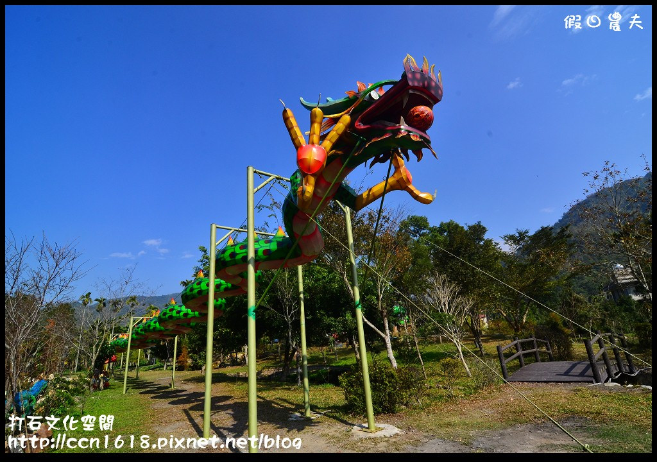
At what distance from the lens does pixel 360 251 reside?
589 inches

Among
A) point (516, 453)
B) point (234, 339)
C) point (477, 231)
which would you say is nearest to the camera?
point (516, 453)

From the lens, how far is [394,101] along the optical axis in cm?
474

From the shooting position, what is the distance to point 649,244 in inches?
519

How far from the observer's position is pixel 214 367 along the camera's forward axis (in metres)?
31.6

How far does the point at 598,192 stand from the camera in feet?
49.3

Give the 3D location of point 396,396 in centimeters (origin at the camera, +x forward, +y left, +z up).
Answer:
(802, -157, -384)

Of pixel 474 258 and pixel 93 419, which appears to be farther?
pixel 474 258

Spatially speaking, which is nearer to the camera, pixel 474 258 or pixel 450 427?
pixel 450 427

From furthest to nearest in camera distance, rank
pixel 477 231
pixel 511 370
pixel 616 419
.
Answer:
1. pixel 477 231
2. pixel 511 370
3. pixel 616 419

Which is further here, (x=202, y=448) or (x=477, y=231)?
(x=477, y=231)

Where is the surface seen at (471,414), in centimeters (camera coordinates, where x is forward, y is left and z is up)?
(759, -313, -404)

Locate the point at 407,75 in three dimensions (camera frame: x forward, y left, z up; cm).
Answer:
(445, -101, 200)

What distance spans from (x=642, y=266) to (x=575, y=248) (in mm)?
18092

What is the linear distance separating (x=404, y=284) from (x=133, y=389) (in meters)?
15.6

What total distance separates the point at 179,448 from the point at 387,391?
14.5 feet

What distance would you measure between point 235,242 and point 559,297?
33249mm

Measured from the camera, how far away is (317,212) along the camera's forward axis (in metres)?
5.54

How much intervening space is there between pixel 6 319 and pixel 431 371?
47.2 ft

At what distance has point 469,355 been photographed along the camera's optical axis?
54.8 feet

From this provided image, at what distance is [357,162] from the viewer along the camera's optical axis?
5.31 m

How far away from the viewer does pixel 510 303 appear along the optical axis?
86.0 ft

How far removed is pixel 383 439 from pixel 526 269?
23.3 meters
